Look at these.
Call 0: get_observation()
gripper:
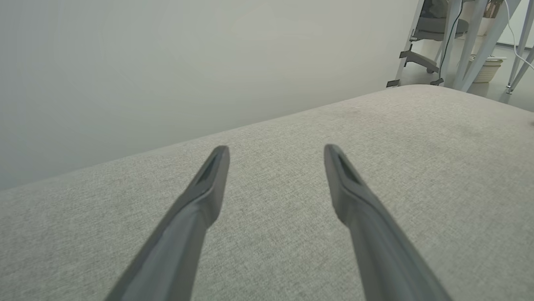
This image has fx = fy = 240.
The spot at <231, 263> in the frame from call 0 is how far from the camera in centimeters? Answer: 13.4 cm.
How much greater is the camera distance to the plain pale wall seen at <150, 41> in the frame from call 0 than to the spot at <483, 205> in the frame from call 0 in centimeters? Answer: 16.7 cm.
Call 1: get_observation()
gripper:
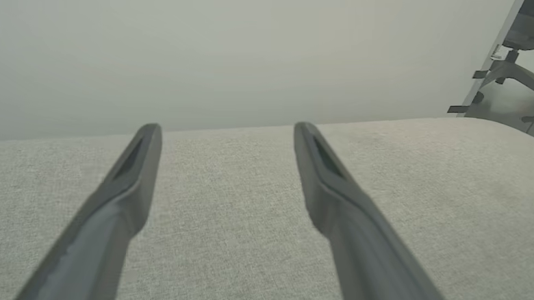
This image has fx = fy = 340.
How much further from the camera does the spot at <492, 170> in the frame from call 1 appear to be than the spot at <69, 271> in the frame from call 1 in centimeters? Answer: 37.1 cm.
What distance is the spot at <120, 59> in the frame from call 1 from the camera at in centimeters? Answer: 47.3 cm.
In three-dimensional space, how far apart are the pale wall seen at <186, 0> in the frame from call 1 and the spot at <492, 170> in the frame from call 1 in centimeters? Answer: 44.8 cm.
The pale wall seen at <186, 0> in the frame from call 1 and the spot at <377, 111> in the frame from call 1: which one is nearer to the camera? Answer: The pale wall seen at <186, 0> in the frame from call 1.
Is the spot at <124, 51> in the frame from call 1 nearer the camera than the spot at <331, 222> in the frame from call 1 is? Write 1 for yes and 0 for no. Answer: 0
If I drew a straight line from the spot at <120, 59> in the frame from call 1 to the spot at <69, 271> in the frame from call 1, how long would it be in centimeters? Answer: 48.1 cm.
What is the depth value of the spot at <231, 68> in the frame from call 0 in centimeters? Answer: 43.5 cm.
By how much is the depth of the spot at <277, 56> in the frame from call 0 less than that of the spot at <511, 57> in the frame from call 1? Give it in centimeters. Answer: 118.1 cm.
